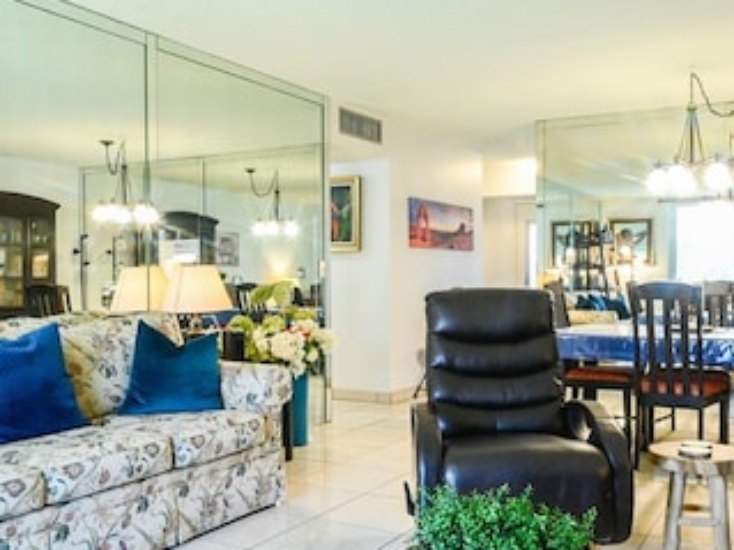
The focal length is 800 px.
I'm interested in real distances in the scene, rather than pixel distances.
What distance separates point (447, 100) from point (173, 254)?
2.62m

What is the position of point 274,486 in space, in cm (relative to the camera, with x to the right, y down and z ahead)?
(-45, 103, 383)

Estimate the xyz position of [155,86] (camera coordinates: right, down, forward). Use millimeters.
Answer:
(-1241, -1100, 4832)

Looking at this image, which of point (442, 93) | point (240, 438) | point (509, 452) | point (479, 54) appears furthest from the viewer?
point (442, 93)

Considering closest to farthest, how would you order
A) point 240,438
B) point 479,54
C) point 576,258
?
1. point 240,438
2. point 479,54
3. point 576,258

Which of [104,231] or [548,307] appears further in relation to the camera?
[104,231]

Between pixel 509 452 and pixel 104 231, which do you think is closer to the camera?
pixel 509 452

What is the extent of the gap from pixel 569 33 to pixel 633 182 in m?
3.42

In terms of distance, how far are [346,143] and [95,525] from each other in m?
4.27

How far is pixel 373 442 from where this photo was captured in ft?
17.7

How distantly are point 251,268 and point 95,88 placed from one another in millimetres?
1754

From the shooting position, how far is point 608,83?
5867 mm

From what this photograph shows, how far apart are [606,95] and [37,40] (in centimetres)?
406

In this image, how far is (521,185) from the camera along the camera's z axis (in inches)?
412

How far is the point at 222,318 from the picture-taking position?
5291 millimetres

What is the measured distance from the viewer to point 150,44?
15.7 ft

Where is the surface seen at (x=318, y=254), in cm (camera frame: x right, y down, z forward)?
(-38, -16, 636)

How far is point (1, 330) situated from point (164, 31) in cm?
204

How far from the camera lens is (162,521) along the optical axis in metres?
3.19

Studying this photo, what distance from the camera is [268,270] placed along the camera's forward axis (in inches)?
235

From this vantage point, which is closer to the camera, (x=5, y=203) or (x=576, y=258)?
(x=5, y=203)

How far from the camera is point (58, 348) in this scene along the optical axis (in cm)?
344

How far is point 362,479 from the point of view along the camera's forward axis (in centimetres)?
437
